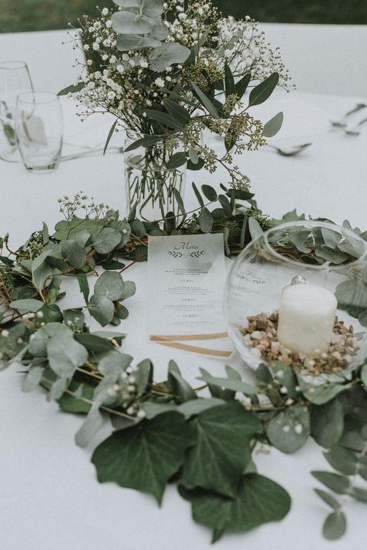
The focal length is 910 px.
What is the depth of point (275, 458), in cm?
101.0
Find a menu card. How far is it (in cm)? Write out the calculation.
Location: (186, 291)
Edges: (183, 235), (190, 350)
Apparent size = sqrt((190 - 183)^2 + (350 - 235)^2) = 115 px
True size ≈ 15.8 cm
Distance from the camera = focal length * true size / apparent size = 910 * 15.8 / 115 = 125.0 cm
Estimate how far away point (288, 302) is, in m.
1.084
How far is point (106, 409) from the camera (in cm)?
102.3
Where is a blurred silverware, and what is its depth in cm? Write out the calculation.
Location: (90, 153)
Edges: (60, 158), (123, 148)
Apparent size = sqrt((123 - 60)^2 + (158 - 148)^2) = 64 px
True size ≈ 11.5 cm
Distance from the camera = focal length * true size / apparent size = 910 * 11.5 / 64 = 163.5 cm
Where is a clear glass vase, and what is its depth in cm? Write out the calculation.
Location: (152, 181)
Edges: (134, 132), (163, 219)
Apparent size = sqrt((163 - 134)^2 + (219 - 132)^2) = 92 px
True size ≈ 13.5 cm
Distance from the camera = focal length * true size / apparent size = 910 * 13.5 / 92 = 133.5 cm
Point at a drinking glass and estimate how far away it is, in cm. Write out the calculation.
Location: (39, 130)
Edges: (37, 91), (42, 171)
Apparent size = sqrt((42 - 37)^2 + (171 - 91)^2) = 80 px
True size ≈ 13.6 cm
Distance from the camera = focal length * true size / apparent size = 910 * 13.6 / 80 = 154.7 cm
